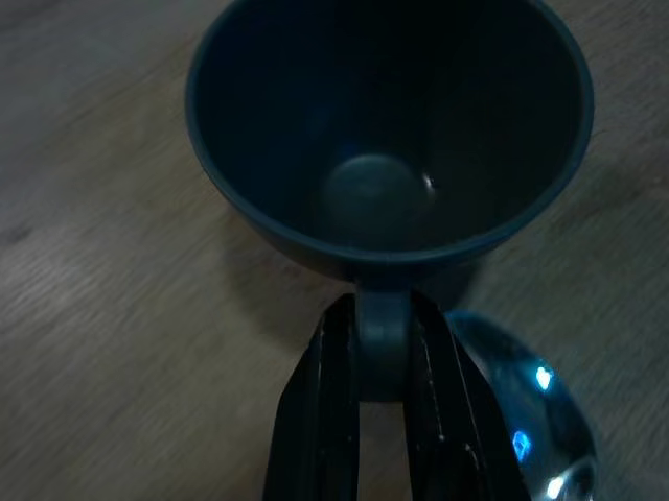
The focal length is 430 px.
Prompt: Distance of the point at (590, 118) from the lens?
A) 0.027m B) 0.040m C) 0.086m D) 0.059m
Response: C

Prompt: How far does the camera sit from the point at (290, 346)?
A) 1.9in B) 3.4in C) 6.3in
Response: C

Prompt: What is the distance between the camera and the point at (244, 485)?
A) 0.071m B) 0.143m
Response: B

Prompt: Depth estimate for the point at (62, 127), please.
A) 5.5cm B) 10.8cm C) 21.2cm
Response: C

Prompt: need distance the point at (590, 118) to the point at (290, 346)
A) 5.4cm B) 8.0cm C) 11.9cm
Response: C

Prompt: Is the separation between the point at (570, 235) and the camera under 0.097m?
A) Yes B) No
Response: B

